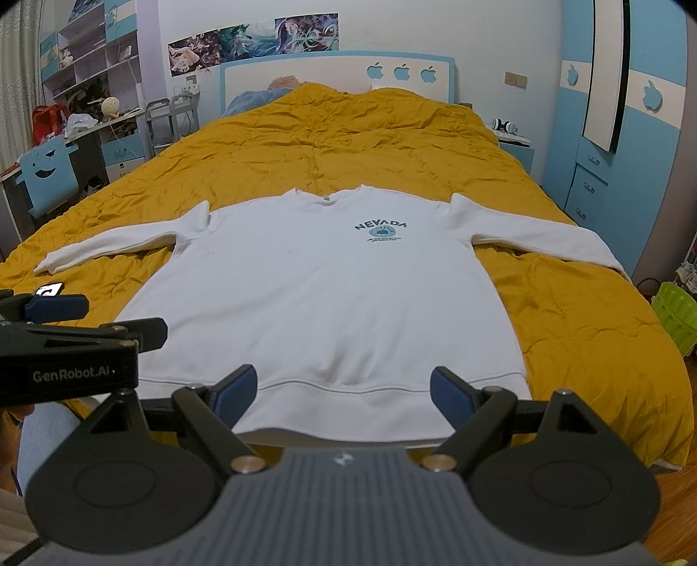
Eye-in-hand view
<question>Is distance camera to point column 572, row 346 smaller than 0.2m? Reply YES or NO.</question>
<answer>NO.</answer>
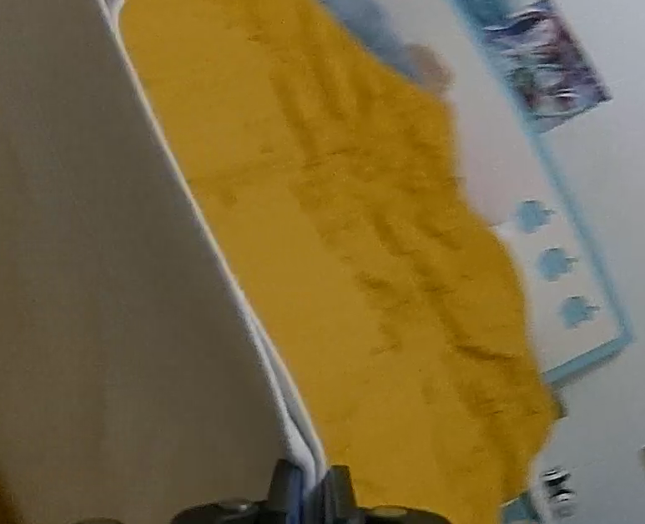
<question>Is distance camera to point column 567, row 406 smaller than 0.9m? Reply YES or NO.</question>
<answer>NO.</answer>
